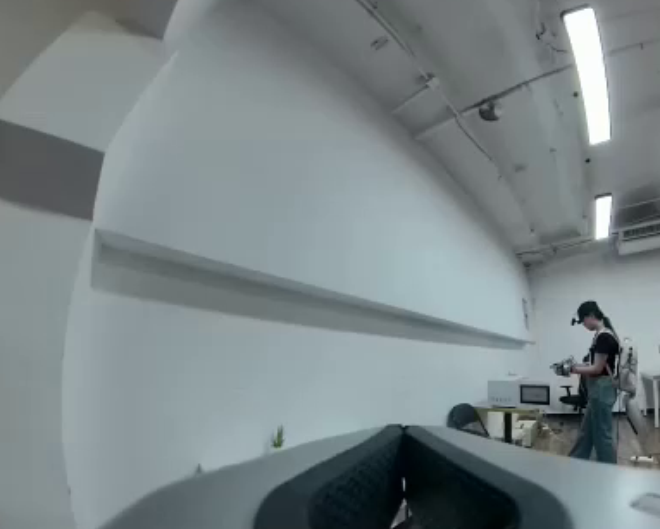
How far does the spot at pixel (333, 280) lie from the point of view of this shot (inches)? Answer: The spot at pixel (333, 280) sits about 48.7 in away.
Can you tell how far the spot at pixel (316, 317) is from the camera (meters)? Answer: That's 1.320 m.
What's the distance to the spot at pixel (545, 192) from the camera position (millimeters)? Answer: About 2687 mm from the camera.
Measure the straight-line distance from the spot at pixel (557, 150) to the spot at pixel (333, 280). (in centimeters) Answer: It's about 294.0 cm.
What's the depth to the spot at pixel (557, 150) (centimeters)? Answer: It's 210.8 cm away.
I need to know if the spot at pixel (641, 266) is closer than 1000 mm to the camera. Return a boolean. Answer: False
